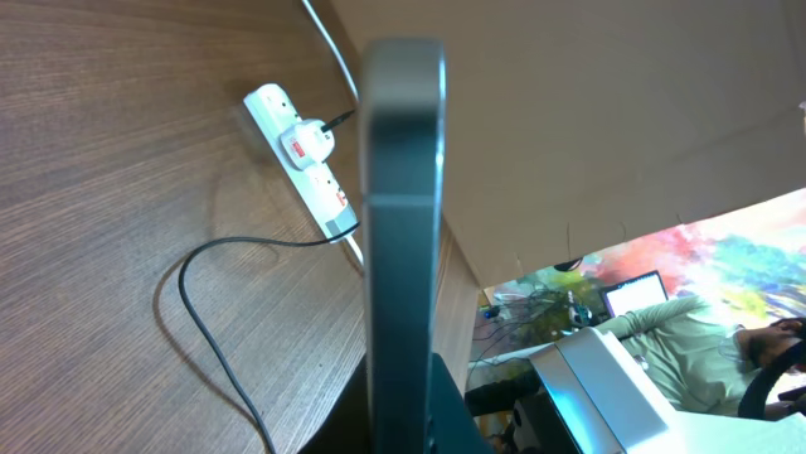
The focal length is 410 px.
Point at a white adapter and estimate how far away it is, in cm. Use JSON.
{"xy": [300, 143], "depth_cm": 45.8}
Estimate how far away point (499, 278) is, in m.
0.980
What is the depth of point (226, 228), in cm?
38.6
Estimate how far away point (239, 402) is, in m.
0.336
